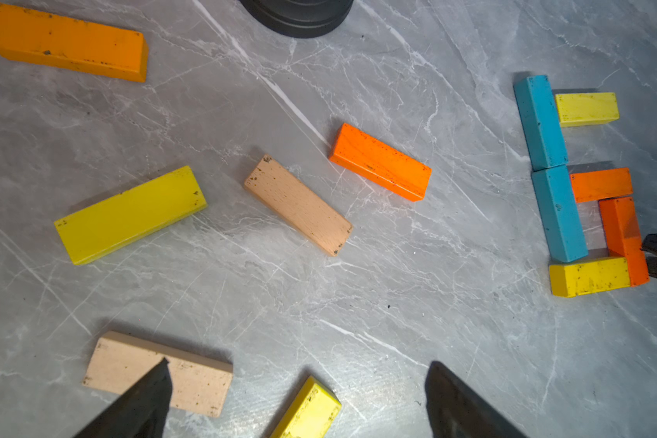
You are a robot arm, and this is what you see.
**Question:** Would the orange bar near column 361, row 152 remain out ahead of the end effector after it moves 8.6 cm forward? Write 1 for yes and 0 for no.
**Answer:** 1

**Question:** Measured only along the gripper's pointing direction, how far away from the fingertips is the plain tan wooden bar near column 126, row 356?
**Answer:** 5.4 cm

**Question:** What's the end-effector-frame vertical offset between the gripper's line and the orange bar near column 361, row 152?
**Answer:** 4.2 cm up

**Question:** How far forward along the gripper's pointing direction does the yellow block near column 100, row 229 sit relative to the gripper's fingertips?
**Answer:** 9.0 cm

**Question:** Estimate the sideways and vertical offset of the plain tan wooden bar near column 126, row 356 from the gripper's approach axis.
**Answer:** 11.3 cm left; 5.8 cm down

